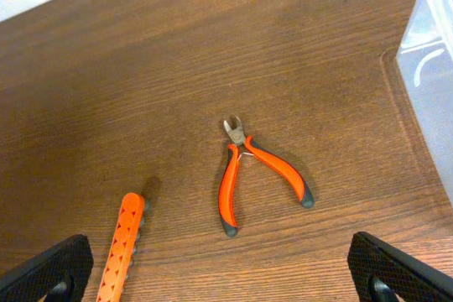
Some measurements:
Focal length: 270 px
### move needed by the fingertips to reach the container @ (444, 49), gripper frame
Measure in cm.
12.6 centimetres to the right, 5.7 centimetres up and 9.2 centimetres forward

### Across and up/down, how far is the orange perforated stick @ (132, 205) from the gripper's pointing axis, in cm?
8.4 centimetres to the left and 8.7 centimetres down

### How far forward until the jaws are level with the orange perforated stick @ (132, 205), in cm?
about 13.7 centimetres

